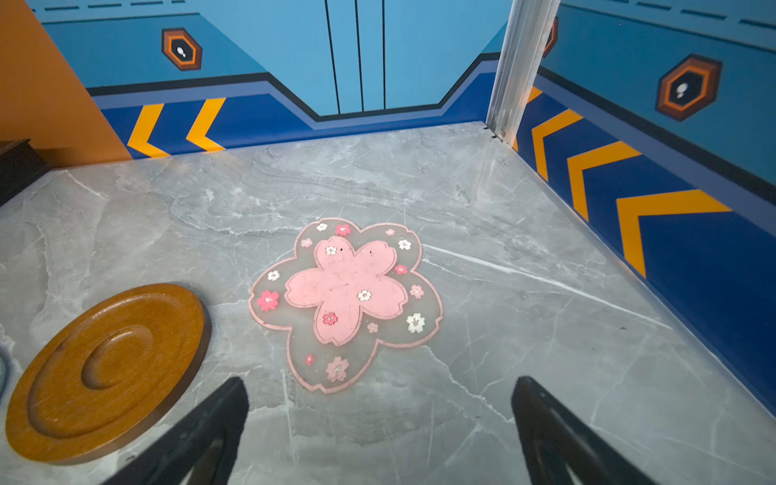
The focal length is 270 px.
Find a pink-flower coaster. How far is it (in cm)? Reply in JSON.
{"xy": [357, 300], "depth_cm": 22.1}
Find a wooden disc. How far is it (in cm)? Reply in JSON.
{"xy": [111, 372], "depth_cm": 18.7}
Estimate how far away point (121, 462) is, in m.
0.158
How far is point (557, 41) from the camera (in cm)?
35.1
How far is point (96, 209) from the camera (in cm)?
30.7
